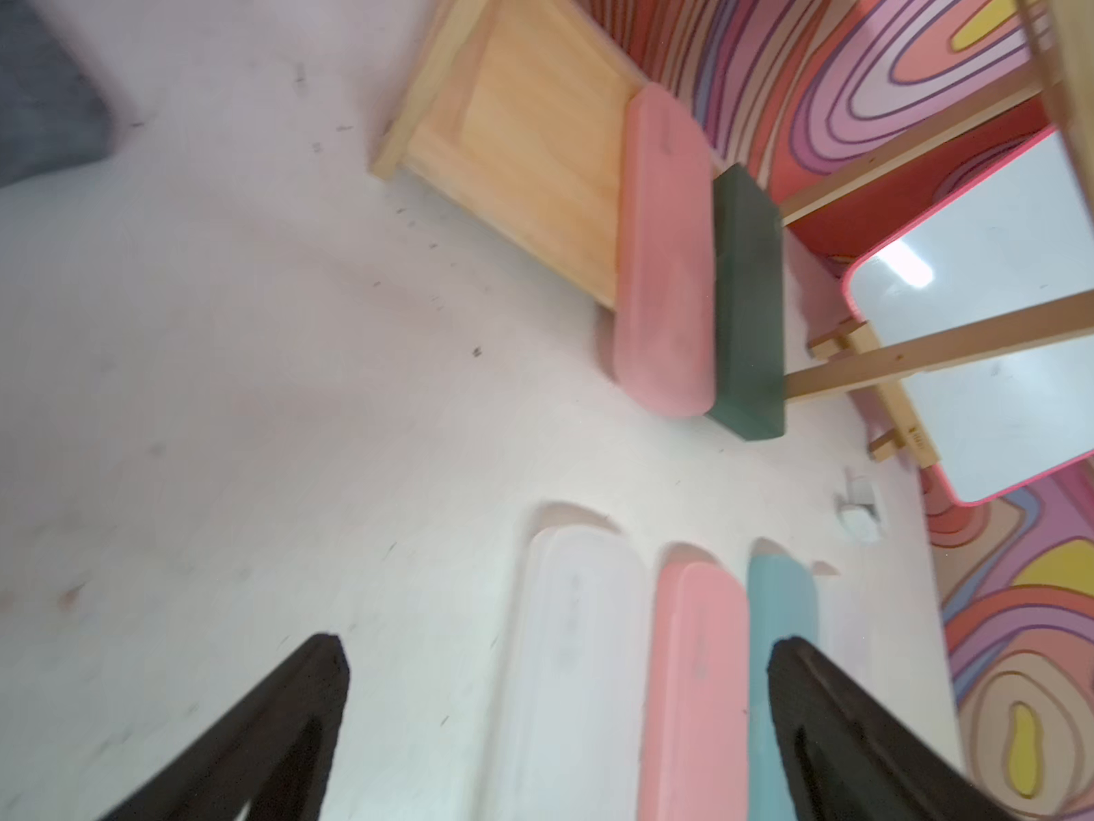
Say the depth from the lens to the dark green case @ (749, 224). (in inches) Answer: roughly 13.6 inches
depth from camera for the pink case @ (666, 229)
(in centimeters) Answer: roughly 28.7 centimeters
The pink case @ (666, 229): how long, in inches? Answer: roughly 8.3 inches
